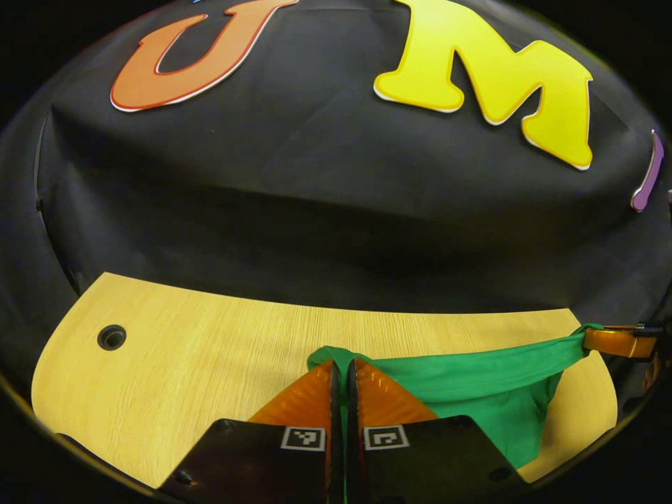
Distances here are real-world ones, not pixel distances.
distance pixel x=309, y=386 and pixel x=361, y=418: The straight-line distance between pixel x=309, y=386 and pixel x=361, y=418 is 1.3 inches.
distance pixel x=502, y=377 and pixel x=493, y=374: The straight-line distance between pixel x=502, y=377 and pixel x=493, y=374 is 0.6 inches.
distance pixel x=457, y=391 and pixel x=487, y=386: The straight-line distance between pixel x=457, y=391 and pixel x=487, y=386 is 1.6 inches.
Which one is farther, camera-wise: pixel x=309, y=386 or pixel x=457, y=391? Of pixel x=309, y=386 and pixel x=457, y=391, the more distant from the viewpoint is pixel x=457, y=391.
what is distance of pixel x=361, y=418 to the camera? The depth of pixel x=361, y=418 is 2.6 inches.
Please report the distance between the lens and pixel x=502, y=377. The camera is separated from pixel x=502, y=377 by 6.0 inches.
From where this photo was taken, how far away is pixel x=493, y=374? Judging by eye, pixel x=493, y=374 is 6.1 inches from the camera.
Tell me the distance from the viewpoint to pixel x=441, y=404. Seen from the camera, pixel x=441, y=404 lies at a depth of 5.5 inches.
